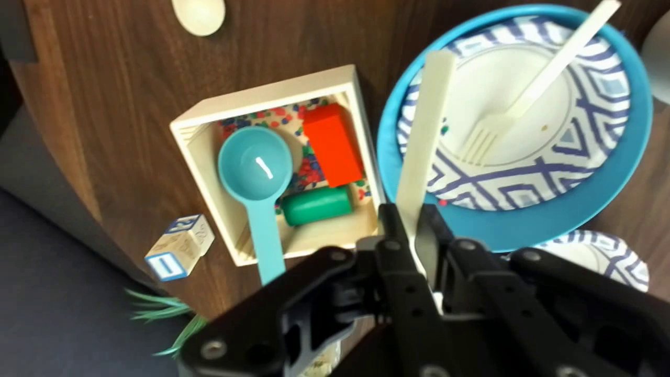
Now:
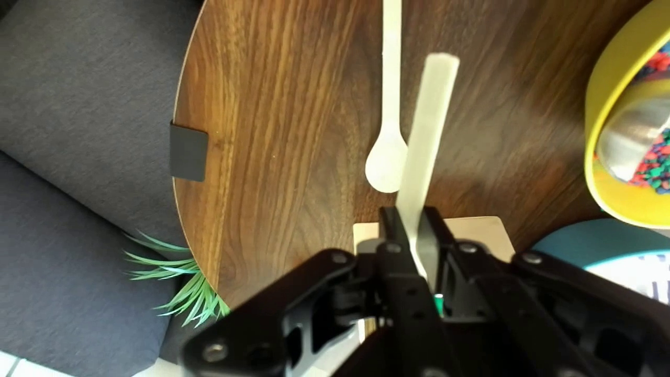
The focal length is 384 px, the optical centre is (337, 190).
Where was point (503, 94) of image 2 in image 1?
out of view
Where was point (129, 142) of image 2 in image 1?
hidden
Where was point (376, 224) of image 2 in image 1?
[219, 93]
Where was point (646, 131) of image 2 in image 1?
out of view
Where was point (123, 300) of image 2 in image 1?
[132, 349]
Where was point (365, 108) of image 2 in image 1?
out of view
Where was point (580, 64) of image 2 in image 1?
out of view
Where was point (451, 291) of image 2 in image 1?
on the gripper
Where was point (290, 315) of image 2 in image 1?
on the gripper
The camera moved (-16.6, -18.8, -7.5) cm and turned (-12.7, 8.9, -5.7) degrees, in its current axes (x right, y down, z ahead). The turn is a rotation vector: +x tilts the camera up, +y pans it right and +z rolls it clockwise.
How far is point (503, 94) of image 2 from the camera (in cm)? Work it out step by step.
Match in image 1: out of view, so can't triangulate
Depth by eye ≈ 26.6 cm
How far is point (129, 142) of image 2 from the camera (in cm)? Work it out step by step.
Match in image 1: hidden, so can't triangulate
Depth by eye ≈ 106.3 cm
